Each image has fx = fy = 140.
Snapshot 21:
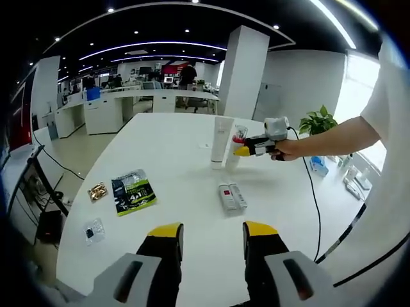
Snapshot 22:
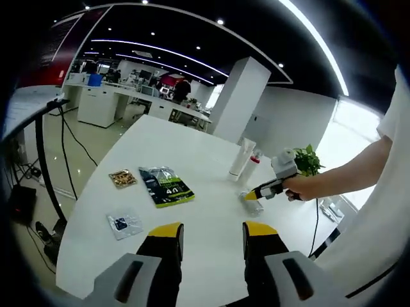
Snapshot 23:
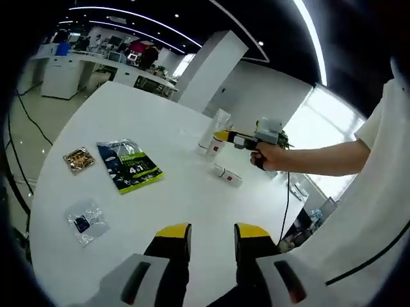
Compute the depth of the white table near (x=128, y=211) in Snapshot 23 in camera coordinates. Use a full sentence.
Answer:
The white table near (x=128, y=211) in Snapshot 23 has a depth from the camera of 0.18 metres.
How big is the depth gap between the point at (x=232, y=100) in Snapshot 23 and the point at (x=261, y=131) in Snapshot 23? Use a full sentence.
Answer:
From the camera, the point at (x=232, y=100) in Snapshot 23 is more distant than the point at (x=261, y=131) in Snapshot 23 by 2.88 metres.
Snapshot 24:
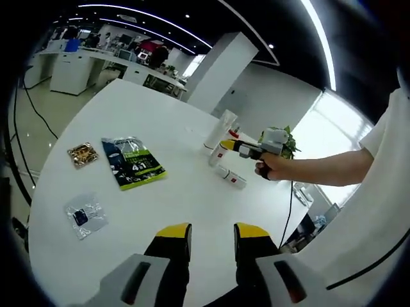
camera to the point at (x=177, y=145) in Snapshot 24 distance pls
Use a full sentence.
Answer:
The point at (x=177, y=145) in Snapshot 24 appears at a camera distance of 0.45 metres.
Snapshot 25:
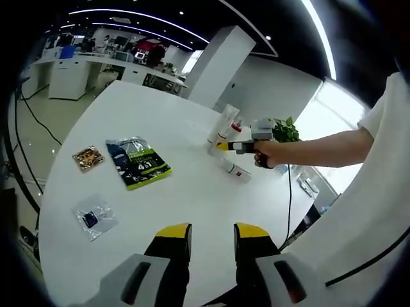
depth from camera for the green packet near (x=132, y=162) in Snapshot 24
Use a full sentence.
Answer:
In camera coordinates, the green packet near (x=132, y=162) in Snapshot 24 has a depth of 0.27 metres.
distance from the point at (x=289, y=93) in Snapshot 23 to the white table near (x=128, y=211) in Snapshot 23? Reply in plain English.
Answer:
Straight-line distance, the point at (x=289, y=93) in Snapshot 23 to the white table near (x=128, y=211) in Snapshot 23: 3.20 metres.
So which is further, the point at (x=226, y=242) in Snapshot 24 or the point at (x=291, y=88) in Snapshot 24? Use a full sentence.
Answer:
Of the point at (x=226, y=242) in Snapshot 24 and the point at (x=291, y=88) in Snapshot 24, the one with the larger depth is the point at (x=291, y=88) in Snapshot 24.
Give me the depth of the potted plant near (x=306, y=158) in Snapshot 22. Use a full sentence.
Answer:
The scene depth at the potted plant near (x=306, y=158) in Snapshot 22 is 0.96 metres.
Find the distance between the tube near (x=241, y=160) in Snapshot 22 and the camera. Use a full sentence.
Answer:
The tube near (x=241, y=160) in Snapshot 22 appears at a camera distance of 0.52 metres.
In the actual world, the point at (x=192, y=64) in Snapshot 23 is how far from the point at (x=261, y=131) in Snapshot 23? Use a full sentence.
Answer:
The real-world distance between the point at (x=192, y=64) in Snapshot 23 and the point at (x=261, y=131) in Snapshot 23 is approximately 2.95 metres.
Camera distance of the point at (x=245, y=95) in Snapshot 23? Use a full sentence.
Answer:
The point at (x=245, y=95) in Snapshot 23 lies at roughly 3.00 metres from the camera.
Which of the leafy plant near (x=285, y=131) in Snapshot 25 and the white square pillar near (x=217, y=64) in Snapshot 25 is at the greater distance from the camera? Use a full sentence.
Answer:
Given the leafy plant near (x=285, y=131) in Snapshot 25 and the white square pillar near (x=217, y=64) in Snapshot 25, the farther one from the lens is the white square pillar.
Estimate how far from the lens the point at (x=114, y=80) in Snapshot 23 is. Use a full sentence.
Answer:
The point at (x=114, y=80) in Snapshot 23 has a depth from the camera of 1.39 metres.
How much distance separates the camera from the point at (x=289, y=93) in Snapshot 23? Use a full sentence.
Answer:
The distance between the lens and the point at (x=289, y=93) in Snapshot 23 is 2.29 metres.
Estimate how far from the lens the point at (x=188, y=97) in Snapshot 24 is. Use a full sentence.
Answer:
The scene depth at the point at (x=188, y=97) in Snapshot 24 is 2.57 metres.
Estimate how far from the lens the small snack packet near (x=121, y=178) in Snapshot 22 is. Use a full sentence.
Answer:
The estimated depth of the small snack packet near (x=121, y=178) in Snapshot 22 from the camera is 0.29 metres.
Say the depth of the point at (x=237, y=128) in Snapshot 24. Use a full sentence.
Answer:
The depth of the point at (x=237, y=128) in Snapshot 24 is 0.48 metres.
